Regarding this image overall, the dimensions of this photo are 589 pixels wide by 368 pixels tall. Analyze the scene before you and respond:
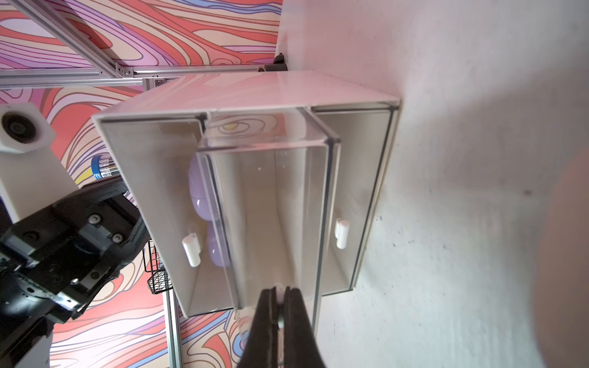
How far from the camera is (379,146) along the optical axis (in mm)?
117

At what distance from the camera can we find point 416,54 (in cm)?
9.4

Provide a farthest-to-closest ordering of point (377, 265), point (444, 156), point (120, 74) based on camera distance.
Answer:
1. point (120, 74)
2. point (377, 265)
3. point (444, 156)

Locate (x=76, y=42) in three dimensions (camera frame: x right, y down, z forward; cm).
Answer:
(-43.2, -27.3, 42.6)

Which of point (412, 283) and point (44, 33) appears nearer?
point (412, 283)

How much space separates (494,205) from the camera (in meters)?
0.068

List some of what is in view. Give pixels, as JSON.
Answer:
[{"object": "drawer", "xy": [271, 207]}]

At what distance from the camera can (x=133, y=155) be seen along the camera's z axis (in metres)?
0.102

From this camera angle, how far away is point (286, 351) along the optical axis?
2.46 inches

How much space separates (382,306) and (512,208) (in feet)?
0.340

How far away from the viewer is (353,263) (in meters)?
0.165

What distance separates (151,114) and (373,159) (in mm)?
117

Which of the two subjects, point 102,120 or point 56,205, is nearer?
point 102,120

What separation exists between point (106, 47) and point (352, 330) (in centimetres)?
72.5

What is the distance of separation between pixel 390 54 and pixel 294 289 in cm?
12.3

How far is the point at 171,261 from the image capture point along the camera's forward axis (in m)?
0.136

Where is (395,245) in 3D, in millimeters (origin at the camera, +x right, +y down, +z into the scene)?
(64, 34, 121)

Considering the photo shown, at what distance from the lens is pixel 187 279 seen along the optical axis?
0.157 metres
